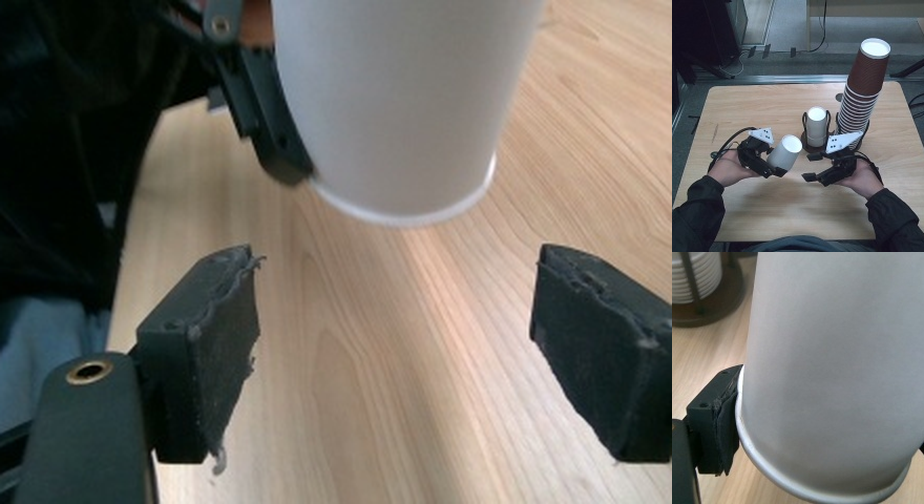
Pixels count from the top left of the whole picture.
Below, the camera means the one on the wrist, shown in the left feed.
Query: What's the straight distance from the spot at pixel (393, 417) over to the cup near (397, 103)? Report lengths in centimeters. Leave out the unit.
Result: 14.5
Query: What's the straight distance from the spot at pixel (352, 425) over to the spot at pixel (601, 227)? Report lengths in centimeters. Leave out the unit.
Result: 16.8
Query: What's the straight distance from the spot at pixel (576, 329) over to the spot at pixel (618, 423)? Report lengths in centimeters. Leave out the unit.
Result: 1.7
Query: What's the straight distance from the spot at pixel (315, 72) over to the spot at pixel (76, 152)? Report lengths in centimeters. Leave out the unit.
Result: 31.3
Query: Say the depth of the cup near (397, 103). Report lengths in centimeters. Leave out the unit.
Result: 10.4
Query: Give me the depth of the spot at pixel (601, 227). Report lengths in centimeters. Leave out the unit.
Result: 24.0
